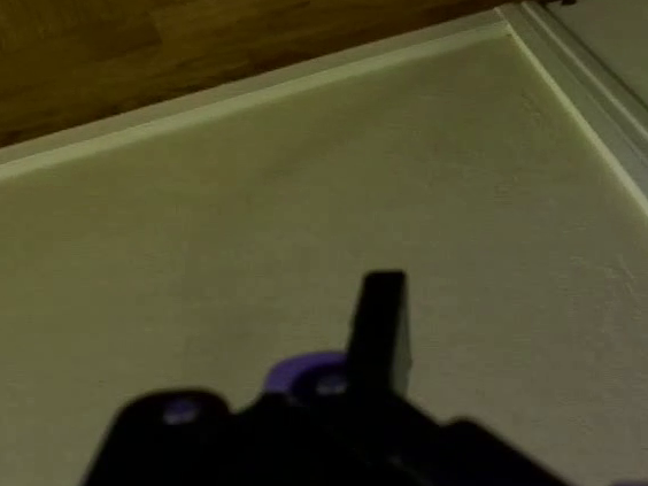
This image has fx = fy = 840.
Query: How far does the spot at pixel (531, 300) lie from the point of view of this shot? No need to be exact. Don't use digits.
Result: Five hundred ninety-three millimetres.
Query: From this vantage point, how far off is the spot at pixel (197, 351)? No need to be exact. Don't use digits.
Result: Six hundred eighty-nine millimetres.
Query: The spot at pixel (447, 136) or the spot at pixel (510, 64), which one's closer?
Result: The spot at pixel (447, 136).
